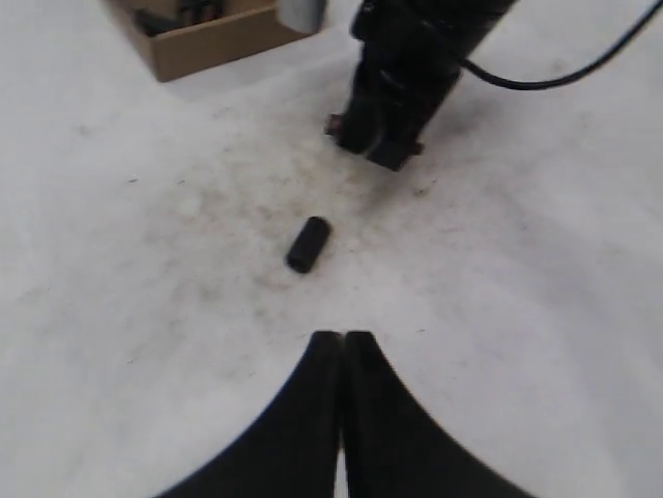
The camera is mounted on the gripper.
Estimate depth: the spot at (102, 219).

roughly 31.5 centimetres

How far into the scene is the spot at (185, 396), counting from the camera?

roughly 26.9 centimetres

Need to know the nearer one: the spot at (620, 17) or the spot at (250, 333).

the spot at (250, 333)

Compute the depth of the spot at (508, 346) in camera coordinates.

roughly 31.9 centimetres

